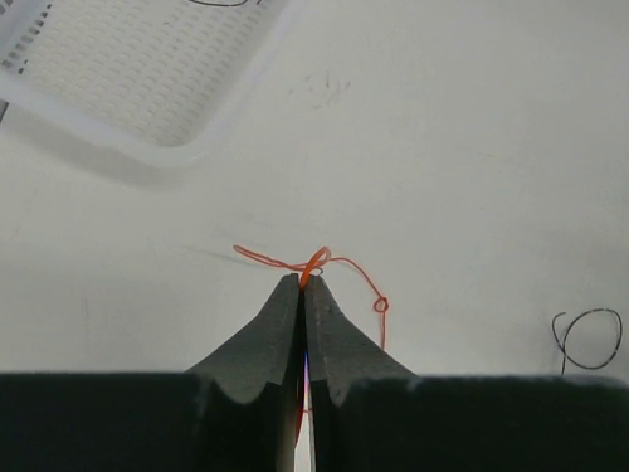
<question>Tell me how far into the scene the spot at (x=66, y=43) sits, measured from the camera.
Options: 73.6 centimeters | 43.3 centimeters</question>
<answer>43.3 centimeters</answer>
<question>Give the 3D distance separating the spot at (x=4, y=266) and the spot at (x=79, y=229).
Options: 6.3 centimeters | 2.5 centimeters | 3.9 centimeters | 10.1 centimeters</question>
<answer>6.3 centimeters</answer>
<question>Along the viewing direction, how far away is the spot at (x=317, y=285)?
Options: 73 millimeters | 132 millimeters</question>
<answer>132 millimeters</answer>
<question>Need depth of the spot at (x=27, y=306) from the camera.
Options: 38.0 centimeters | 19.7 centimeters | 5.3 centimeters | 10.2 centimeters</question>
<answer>38.0 centimeters</answer>
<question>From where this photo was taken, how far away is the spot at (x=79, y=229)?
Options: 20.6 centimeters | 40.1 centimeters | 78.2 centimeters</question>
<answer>40.1 centimeters</answer>
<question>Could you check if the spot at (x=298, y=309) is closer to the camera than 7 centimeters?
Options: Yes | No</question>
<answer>No</answer>
